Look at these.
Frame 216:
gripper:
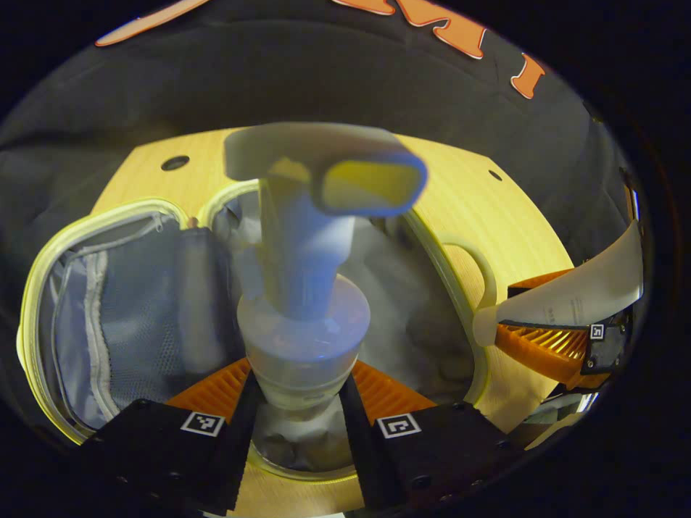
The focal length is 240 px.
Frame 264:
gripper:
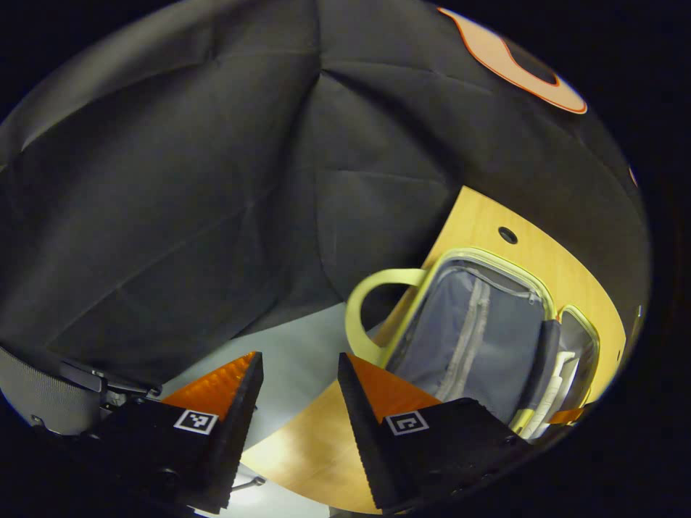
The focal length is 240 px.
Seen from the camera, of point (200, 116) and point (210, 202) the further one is point (210, 202).
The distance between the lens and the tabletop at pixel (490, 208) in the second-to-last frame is 46.0 cm.
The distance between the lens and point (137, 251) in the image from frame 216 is 17.0 cm.
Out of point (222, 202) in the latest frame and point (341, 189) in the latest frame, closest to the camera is point (222, 202) in the latest frame.
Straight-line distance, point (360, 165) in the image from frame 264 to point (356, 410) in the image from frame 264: 63.8 cm.
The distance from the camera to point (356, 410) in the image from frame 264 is 8.8 cm.
